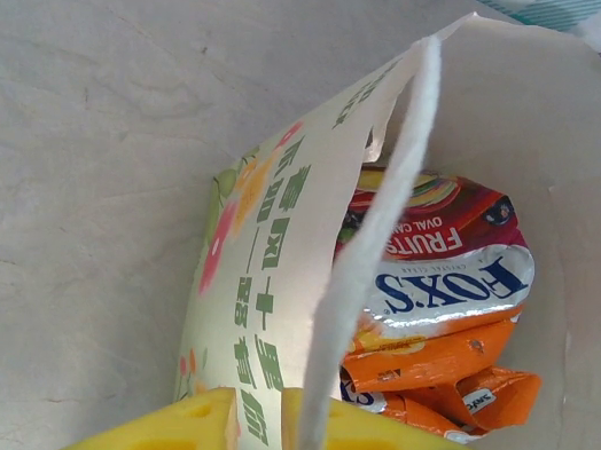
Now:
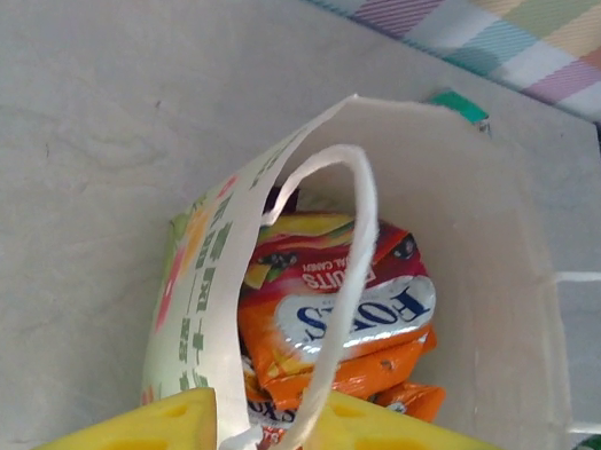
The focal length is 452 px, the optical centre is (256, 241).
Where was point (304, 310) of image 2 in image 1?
[383, 278]
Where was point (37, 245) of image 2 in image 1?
[73, 196]
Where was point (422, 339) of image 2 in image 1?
[514, 319]
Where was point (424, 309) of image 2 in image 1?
[522, 285]
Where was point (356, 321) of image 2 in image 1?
[442, 293]
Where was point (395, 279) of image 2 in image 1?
[485, 248]
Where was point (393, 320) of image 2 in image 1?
[485, 295]
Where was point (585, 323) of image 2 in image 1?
out of view
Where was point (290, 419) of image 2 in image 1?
[363, 402]
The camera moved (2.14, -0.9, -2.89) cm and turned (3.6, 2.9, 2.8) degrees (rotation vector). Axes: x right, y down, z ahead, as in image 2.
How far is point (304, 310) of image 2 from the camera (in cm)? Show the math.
In image 1: (383, 278)
Lens distortion: small
Corrected for the turn = (383, 278) rotated by (-3.6, -2.9, -2.8) degrees = (362, 300)
Parallax in x = 362 − 304 = 58 px
Pixels from centre = 362 − 256 = 106 px
Depth = (focal length × move right − pixels from centre × move ahead) / parallax = (452 × 2.14 − 106 × (-2.89)) / 58 = (967.28 − (-306.34)) / 58 = 1273.62 / 58 = 22.0 cm
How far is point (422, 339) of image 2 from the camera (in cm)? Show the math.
In image 1: (514, 319)
Lens distortion: small
Corrected for the turn = (514, 319) rotated by (-3.6, -2.9, -2.8) degrees = (491, 334)
Parallax in x = 491 − 422 = 69 px
Pixels from centre = 491 − 256 = 235 px
Depth = (focal length × move right − pixels from centre × move ahead) / parallax = (452 × 2.14 − 235 × (-2.89)) / 69 = (967.28 − (-679.15)) / 69 = 1646.43 / 69 = 23.9 cm
